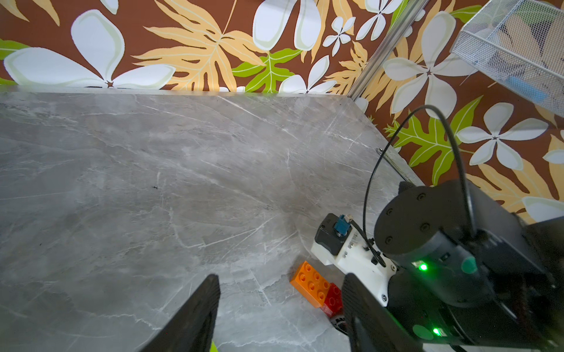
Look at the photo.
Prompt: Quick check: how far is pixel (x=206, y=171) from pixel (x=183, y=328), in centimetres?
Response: 28.8 cm

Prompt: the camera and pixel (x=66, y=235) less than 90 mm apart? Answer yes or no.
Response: no

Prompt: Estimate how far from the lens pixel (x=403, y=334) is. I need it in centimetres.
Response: 6.1 cm

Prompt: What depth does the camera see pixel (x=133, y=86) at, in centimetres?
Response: 39.3 cm

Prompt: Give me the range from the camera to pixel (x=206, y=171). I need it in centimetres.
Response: 33.1 cm

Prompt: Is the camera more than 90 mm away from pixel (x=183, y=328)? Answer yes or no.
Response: no

